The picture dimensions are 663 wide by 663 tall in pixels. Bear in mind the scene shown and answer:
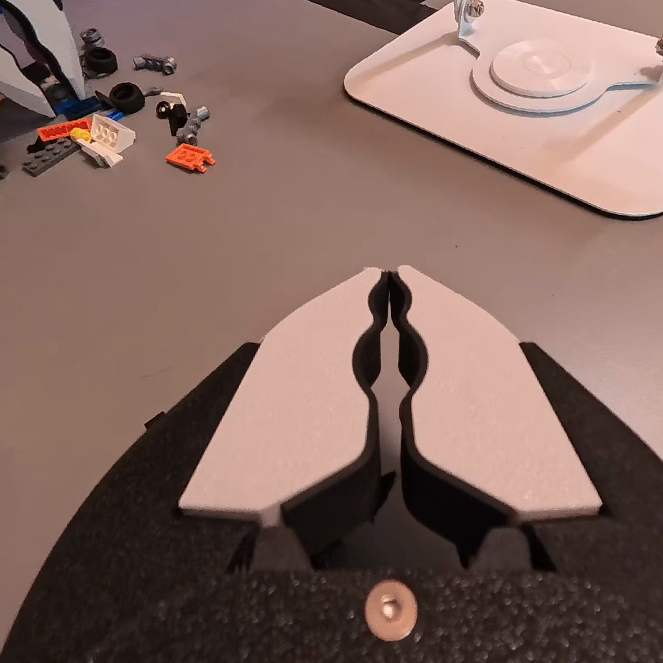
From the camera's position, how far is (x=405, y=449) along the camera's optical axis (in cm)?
7.5

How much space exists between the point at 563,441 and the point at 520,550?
0.070 ft

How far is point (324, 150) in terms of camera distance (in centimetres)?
26.4

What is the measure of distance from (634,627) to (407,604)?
0.025 m

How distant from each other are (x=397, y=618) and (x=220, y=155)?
278 millimetres

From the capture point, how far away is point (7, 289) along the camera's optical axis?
0.251 metres

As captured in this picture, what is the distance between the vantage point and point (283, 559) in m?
0.061

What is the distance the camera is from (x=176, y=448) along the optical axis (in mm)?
78

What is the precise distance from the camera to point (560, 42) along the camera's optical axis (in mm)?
258

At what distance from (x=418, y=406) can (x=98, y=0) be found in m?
0.545

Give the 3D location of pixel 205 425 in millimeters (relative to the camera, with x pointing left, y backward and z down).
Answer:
(21, -82, 16)

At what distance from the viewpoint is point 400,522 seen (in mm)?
154

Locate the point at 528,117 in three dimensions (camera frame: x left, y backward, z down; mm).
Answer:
(-119, -239, -128)

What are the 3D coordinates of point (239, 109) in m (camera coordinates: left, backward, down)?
(0.059, -0.302, -0.153)

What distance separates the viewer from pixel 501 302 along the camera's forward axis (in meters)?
0.187

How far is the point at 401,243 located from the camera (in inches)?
8.48

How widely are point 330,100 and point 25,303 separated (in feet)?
0.693
